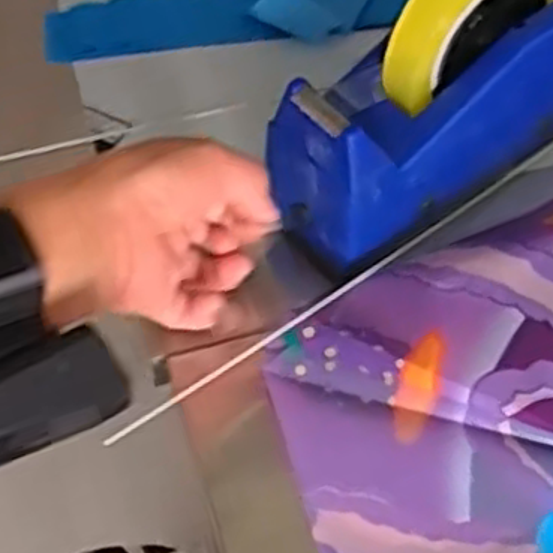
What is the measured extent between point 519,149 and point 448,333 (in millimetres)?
133

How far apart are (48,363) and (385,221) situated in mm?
201

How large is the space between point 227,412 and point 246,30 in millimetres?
234

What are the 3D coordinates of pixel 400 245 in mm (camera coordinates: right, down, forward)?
(64, -16, 493)

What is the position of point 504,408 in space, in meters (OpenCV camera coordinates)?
(0.103, 0.060, 0.437)

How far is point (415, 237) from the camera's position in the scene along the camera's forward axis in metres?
0.50

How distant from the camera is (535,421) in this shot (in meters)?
0.43

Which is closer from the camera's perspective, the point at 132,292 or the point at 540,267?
the point at 132,292

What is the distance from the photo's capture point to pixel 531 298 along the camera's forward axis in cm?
45.6

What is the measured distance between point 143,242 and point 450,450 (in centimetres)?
16.9

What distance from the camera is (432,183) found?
0.48 m

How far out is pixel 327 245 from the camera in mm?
486

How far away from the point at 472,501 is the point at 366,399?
2.61 inches

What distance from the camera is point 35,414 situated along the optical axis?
338mm

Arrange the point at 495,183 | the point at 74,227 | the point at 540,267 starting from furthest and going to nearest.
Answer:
the point at 495,183 → the point at 540,267 → the point at 74,227

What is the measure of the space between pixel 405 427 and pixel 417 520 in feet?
0.14

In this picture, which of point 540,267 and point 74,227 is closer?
point 74,227

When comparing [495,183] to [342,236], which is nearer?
[342,236]

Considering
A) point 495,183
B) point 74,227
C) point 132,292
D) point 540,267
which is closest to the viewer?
point 74,227

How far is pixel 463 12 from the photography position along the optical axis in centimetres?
45.0

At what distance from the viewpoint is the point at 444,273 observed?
0.47m

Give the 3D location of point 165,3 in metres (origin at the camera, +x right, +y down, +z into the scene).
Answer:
(-0.071, -0.175, 0.619)

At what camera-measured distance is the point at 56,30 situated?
599mm
